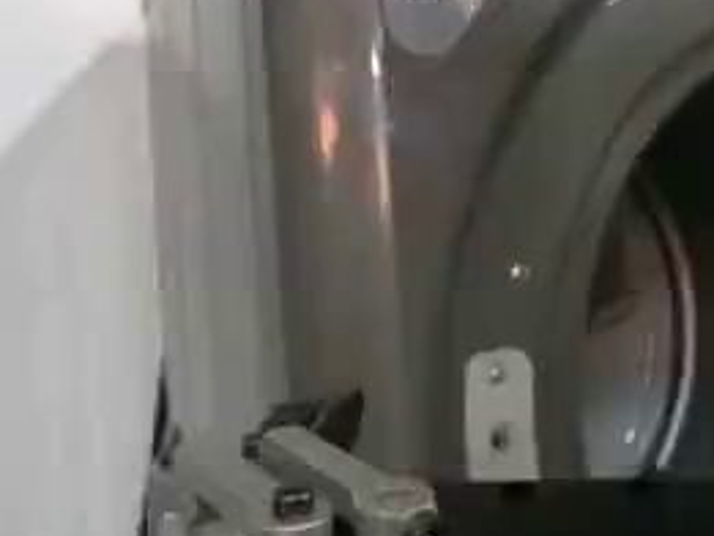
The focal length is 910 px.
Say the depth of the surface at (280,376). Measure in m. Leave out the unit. 0.398
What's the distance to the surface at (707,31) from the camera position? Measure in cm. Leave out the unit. 42.2
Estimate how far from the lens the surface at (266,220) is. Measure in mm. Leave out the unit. 398
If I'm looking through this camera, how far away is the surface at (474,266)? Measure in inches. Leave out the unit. 15.4
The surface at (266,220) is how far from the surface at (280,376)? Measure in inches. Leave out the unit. 2.6
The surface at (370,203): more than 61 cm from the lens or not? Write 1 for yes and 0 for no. 0
